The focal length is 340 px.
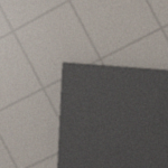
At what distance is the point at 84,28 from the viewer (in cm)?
14.8

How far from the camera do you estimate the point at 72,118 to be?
6.08 inches

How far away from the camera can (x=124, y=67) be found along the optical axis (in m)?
0.147

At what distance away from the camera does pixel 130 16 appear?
0.474 ft
